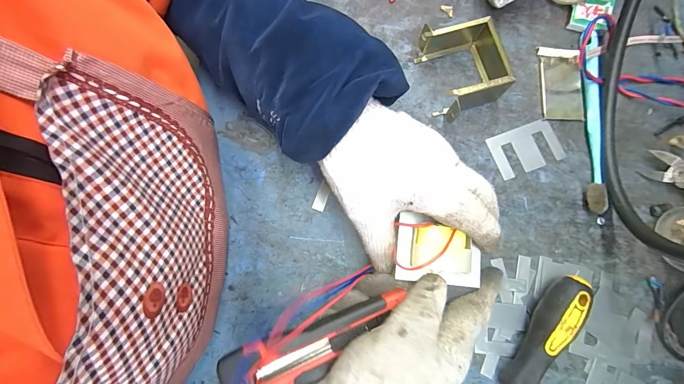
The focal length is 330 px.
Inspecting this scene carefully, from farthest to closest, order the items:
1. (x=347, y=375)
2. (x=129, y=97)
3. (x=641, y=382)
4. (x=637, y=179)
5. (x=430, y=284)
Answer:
(x=637, y=179) → (x=641, y=382) → (x=430, y=284) → (x=347, y=375) → (x=129, y=97)

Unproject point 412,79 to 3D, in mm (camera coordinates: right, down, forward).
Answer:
(73, -115, 340)

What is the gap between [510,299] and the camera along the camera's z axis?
0.30m

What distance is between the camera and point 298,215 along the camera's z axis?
0.31 metres

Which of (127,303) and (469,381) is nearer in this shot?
(127,303)

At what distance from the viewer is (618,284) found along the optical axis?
0.30m

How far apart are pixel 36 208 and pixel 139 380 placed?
0.10 meters

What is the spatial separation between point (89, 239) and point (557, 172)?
36.4 centimetres

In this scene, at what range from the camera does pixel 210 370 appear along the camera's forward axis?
11.30 inches

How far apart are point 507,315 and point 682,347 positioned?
148 millimetres

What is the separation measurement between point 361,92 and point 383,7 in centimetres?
17.9

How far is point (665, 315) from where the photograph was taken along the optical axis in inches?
11.31

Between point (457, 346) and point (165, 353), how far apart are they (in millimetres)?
179

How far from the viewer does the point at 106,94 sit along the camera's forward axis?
0.17 meters

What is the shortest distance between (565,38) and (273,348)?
0.40 m

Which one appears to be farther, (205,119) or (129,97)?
(205,119)

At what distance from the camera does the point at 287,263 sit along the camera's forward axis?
305mm

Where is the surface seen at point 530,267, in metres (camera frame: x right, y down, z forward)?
(0.172, 0.069, 0.304)

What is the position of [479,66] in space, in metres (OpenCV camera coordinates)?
(0.142, -0.129, 0.343)

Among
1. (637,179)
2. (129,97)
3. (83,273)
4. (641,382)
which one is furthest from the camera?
(637,179)

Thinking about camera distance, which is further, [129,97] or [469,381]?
[469,381]

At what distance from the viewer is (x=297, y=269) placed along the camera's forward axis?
0.998 feet

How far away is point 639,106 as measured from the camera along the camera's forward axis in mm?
329
